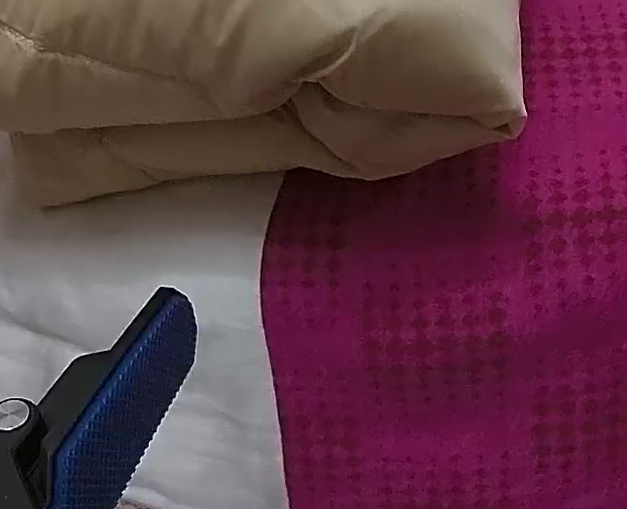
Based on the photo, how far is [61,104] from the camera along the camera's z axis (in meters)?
0.133

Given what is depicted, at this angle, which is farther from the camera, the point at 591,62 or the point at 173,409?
the point at 173,409

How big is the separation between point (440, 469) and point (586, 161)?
9.4 cm

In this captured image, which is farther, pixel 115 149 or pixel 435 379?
pixel 115 149

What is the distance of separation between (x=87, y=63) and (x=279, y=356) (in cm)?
9.2

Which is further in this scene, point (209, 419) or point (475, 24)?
point (209, 419)

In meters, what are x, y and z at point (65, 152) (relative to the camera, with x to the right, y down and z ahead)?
(-0.085, -0.030, 0.187)

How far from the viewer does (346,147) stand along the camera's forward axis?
0.458ft

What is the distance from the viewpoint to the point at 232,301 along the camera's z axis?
169mm

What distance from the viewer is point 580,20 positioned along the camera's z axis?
16.4cm

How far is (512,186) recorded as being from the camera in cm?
14.9

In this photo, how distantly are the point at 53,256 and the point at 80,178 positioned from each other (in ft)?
0.121

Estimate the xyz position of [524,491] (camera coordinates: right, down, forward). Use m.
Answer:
(0.053, 0.067, 0.146)

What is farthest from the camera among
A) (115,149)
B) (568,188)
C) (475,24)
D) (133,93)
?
(115,149)

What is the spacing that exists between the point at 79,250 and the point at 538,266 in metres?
0.155

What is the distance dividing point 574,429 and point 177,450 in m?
0.121

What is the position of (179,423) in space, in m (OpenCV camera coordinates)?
(-0.045, 0.056, 0.185)

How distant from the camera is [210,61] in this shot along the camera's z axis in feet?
0.353

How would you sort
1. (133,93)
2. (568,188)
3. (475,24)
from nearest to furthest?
(475,24)
(133,93)
(568,188)

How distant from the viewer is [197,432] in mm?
181

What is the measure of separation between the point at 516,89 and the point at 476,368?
76 mm

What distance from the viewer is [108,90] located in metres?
0.124

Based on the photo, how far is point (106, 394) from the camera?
0.289 feet
